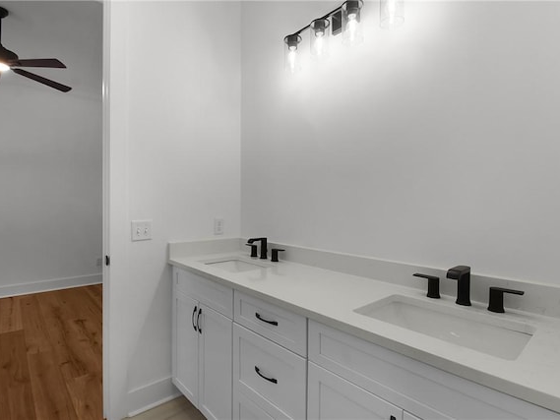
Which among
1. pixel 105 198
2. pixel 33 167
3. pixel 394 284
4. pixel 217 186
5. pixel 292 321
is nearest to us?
pixel 292 321

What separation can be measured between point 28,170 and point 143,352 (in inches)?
126

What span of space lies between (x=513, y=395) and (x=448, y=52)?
1180 mm

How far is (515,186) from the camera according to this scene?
42.7 inches

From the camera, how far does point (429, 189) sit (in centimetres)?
129

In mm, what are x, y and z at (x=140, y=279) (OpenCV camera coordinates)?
(-819, 408, 1763)

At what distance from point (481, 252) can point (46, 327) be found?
3.49 meters

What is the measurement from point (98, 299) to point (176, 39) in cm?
309

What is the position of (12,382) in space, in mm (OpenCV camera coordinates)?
(-1750, 1125, 1944)

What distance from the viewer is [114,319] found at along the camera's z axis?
1.67m

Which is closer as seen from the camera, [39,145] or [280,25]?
[280,25]

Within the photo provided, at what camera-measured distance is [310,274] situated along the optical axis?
1539 mm

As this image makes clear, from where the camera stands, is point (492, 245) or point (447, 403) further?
point (492, 245)

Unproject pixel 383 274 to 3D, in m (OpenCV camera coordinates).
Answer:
(0.47, 0.30, 1.42)

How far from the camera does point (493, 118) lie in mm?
1126

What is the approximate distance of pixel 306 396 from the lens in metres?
1.04

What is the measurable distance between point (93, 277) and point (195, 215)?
3.08 meters

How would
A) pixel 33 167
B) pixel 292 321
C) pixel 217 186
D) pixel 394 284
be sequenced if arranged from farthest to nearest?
1. pixel 33 167
2. pixel 217 186
3. pixel 394 284
4. pixel 292 321

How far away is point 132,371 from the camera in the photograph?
173 cm

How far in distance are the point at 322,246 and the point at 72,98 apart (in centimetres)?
399

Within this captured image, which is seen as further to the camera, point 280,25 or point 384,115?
point 280,25

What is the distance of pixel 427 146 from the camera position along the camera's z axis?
51.0 inches

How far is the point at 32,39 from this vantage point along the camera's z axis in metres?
3.47
